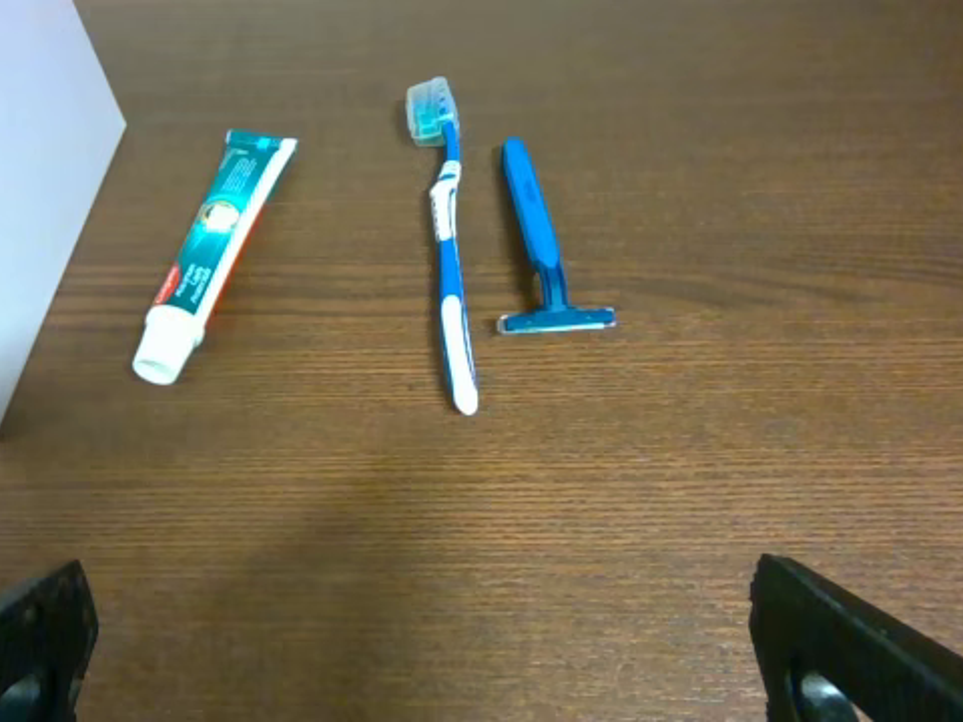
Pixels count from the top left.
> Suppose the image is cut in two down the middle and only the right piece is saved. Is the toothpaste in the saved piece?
no
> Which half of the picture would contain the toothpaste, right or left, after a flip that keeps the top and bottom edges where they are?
right
